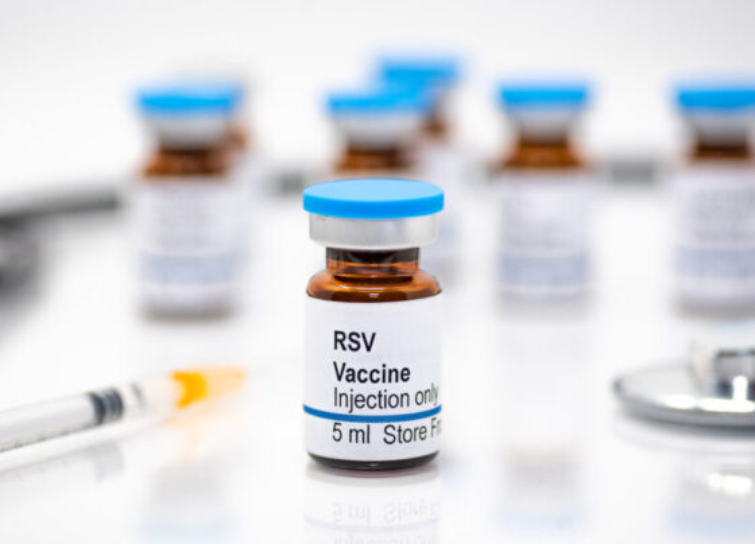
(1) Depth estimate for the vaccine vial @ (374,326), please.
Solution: Estimated at 31.0 centimetres.
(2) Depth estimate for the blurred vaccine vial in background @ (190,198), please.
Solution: Estimated at 42.0 centimetres.
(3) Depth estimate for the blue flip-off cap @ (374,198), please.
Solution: Estimated at 30.9 centimetres.
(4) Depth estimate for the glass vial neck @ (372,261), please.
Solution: Estimated at 31.3 centimetres.
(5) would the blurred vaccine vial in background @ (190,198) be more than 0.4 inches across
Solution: Yes
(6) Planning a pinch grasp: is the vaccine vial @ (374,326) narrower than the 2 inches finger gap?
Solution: Yes
